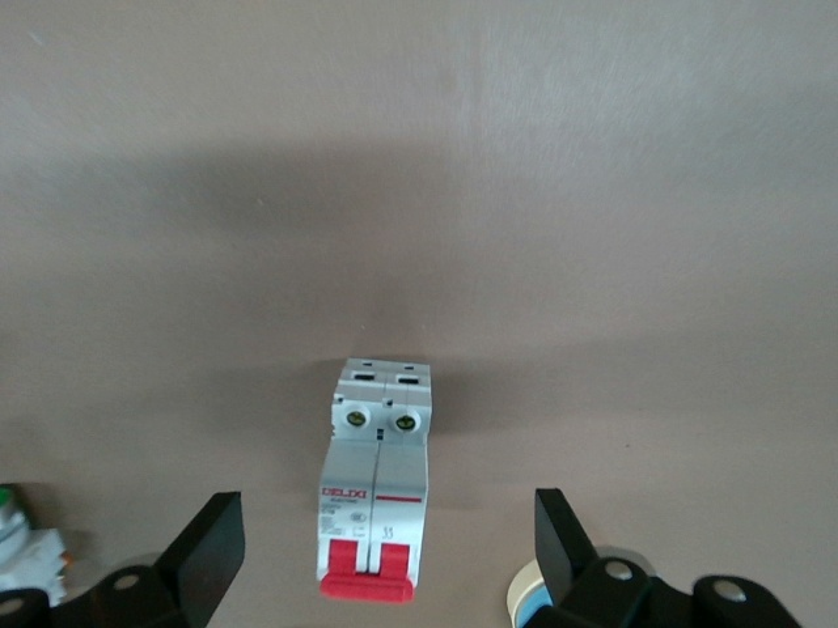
the circuit breaker depth: 174 mm.
the circuit breaker span: 92 mm.
the circuit breaker width (real): 37 mm.
